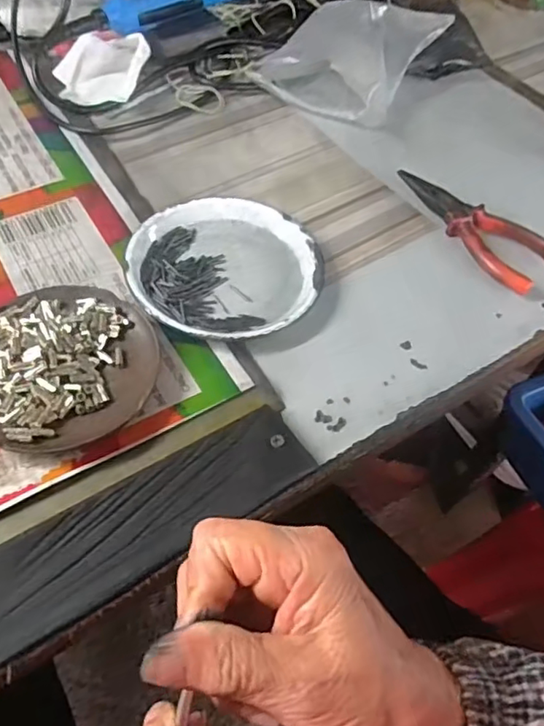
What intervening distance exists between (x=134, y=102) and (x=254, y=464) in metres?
0.380

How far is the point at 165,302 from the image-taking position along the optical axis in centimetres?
38.3

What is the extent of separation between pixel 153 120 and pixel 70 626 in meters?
0.421

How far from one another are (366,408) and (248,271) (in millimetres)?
132

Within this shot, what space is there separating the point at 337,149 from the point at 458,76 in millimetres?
188

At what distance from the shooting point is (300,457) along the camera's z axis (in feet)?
1.061

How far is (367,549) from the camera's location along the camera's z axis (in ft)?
1.831

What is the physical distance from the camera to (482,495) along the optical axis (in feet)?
3.286

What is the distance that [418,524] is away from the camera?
3.414ft

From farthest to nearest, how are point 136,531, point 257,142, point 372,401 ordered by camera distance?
point 257,142 > point 372,401 > point 136,531

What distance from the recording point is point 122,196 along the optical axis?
45.1 cm

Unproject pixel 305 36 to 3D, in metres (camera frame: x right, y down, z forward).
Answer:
(0.033, -0.322, 0.564)

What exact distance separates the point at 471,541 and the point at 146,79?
88.4 centimetres

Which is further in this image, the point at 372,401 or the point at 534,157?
the point at 534,157

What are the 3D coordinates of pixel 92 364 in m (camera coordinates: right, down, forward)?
(-0.108, 0.001, 0.347)

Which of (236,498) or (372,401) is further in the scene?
(372,401)

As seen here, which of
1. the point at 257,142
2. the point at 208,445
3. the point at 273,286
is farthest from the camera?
the point at 257,142

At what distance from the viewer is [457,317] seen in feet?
1.353

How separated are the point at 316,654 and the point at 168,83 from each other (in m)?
0.515

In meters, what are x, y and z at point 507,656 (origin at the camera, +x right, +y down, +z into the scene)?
(0.098, 0.123, 0.248)

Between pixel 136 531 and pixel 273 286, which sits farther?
pixel 273 286

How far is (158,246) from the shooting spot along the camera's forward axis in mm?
416

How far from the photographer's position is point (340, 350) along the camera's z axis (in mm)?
383
